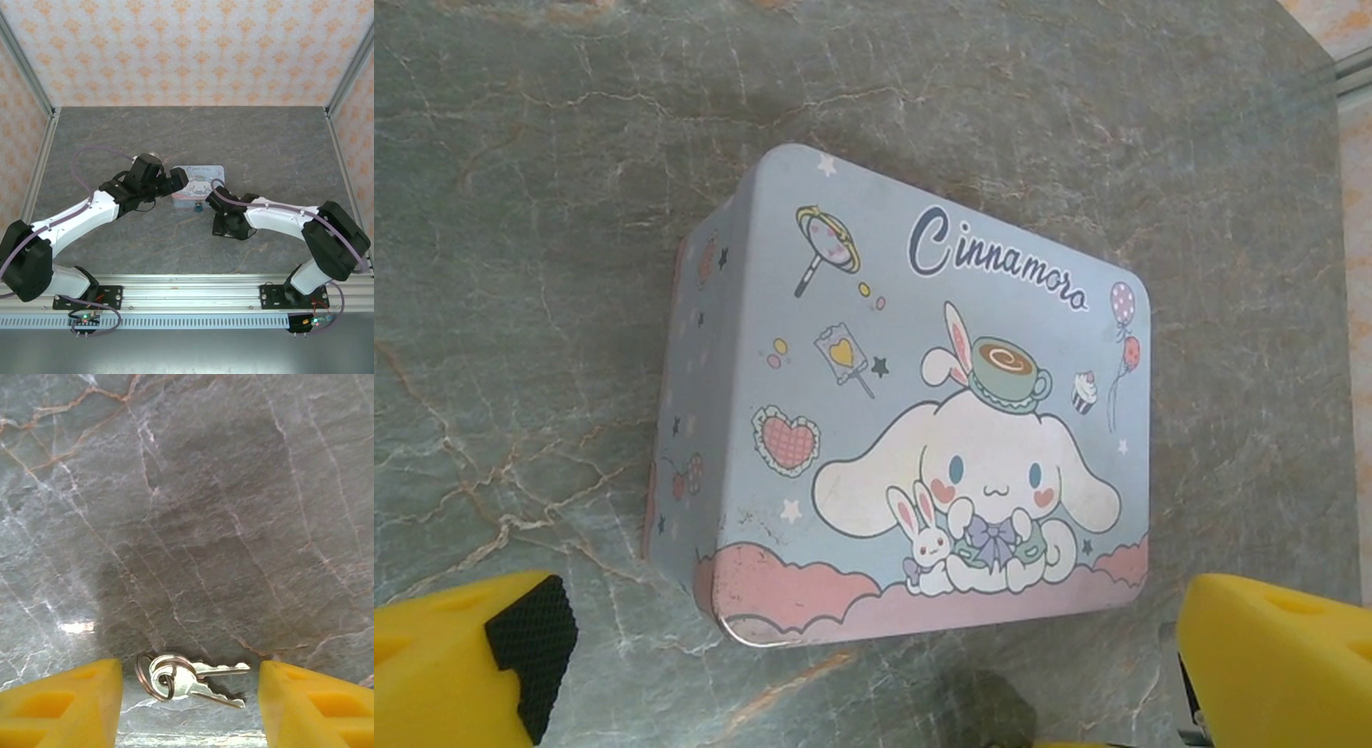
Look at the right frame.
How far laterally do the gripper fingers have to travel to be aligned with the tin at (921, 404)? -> 0.013 m to the right.
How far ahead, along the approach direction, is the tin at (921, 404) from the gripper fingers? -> 0.087 m.
